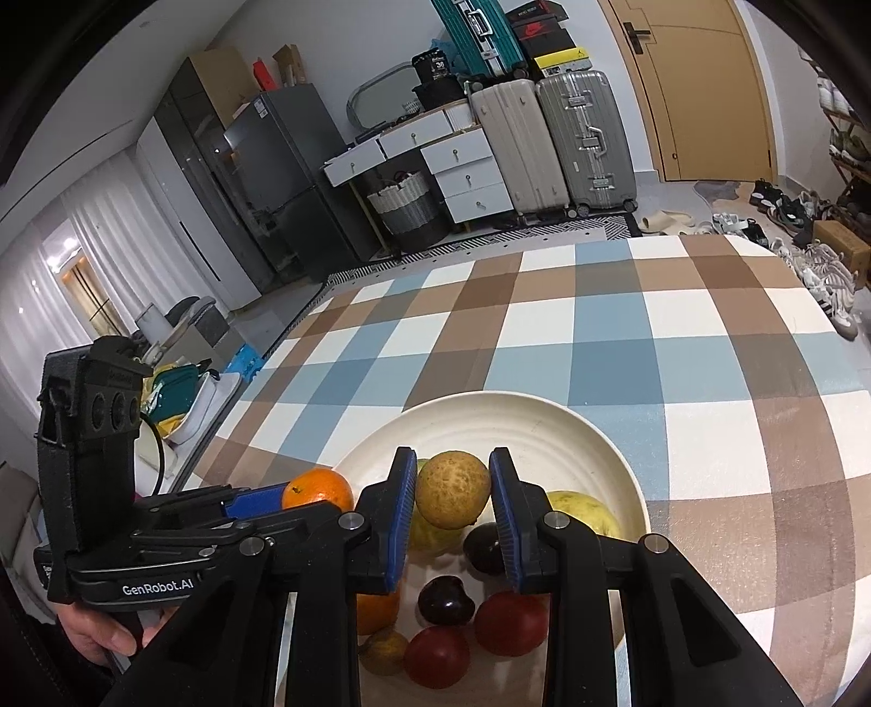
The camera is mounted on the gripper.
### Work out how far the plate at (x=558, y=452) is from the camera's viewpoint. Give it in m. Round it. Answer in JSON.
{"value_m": 0.18}

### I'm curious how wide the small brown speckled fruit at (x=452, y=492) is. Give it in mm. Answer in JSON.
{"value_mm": 25}

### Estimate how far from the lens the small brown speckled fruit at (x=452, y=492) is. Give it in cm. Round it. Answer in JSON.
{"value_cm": 10}

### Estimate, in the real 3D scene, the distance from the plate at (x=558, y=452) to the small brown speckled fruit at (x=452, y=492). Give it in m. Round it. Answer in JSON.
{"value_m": 0.10}

